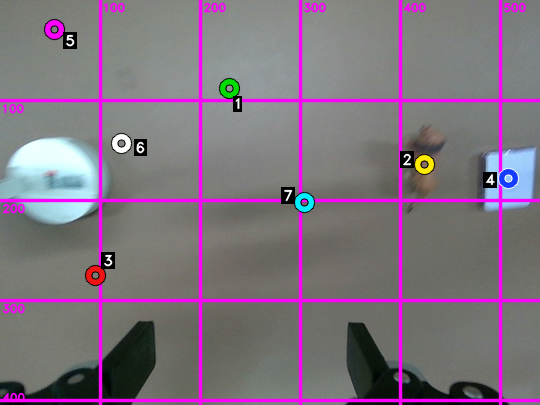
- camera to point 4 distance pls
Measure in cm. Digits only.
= 49.1
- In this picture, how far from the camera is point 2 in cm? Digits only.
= 45.1
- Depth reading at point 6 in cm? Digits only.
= 47.2
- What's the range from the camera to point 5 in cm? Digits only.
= 43.7
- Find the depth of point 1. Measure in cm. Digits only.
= 45.9
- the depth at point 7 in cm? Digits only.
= 49.7
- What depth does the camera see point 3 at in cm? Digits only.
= 51.5
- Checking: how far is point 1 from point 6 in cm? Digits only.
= 17.7
